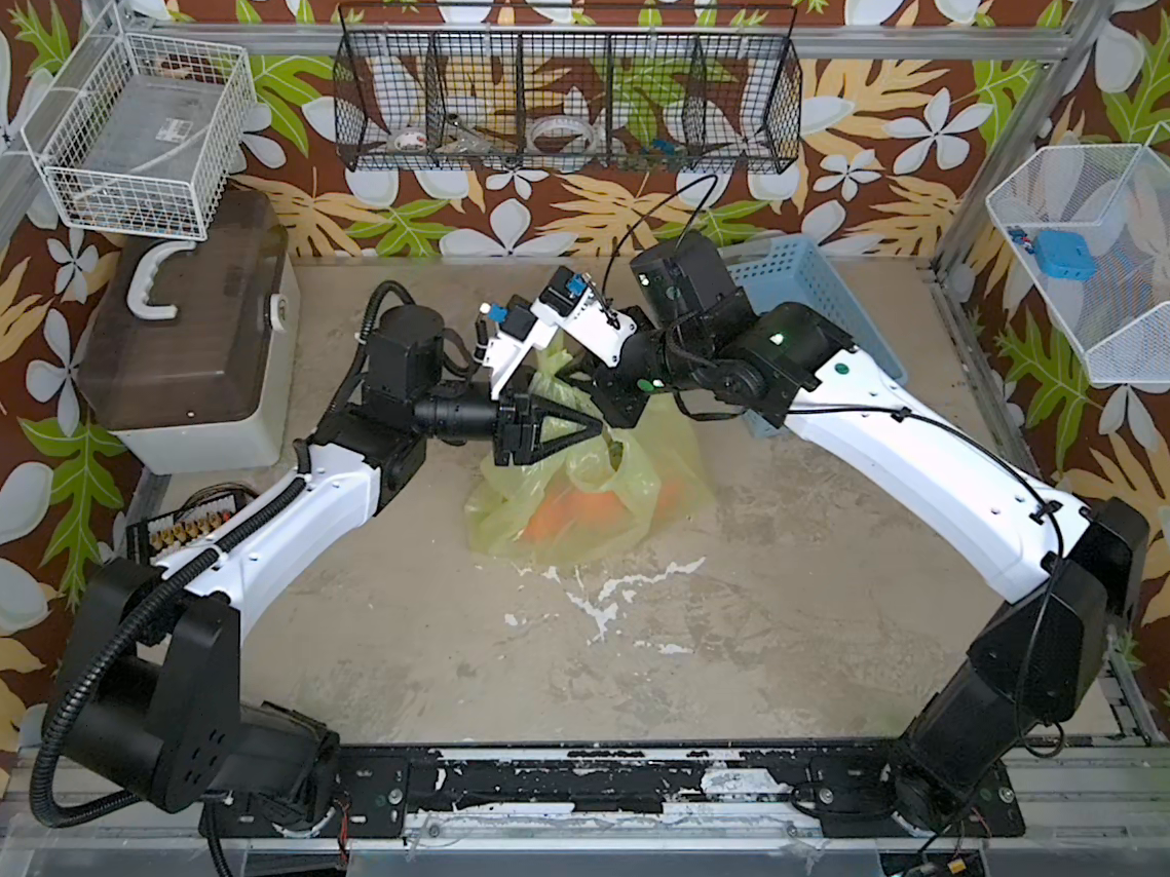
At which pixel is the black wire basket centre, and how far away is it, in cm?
(524, 87), 98.7 cm
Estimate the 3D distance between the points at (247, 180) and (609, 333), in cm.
74.6
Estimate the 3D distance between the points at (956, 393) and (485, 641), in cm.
74.7
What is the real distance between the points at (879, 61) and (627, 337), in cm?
60.7
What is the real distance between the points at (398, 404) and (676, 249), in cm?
26.9
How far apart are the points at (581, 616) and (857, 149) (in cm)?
76.3
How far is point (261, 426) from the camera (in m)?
0.908
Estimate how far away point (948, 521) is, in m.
0.480
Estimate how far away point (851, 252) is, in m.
1.257
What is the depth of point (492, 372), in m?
0.706
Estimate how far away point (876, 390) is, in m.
0.512
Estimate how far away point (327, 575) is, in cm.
90.3
